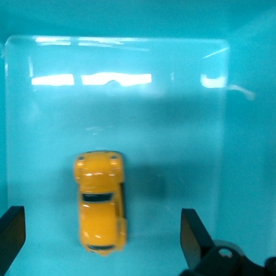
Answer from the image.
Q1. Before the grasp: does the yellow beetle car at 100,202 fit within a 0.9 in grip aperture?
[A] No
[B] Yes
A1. [A] No

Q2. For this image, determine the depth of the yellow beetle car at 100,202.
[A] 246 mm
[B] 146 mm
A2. [A] 246 mm

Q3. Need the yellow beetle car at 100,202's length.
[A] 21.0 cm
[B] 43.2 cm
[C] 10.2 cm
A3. [C] 10.2 cm

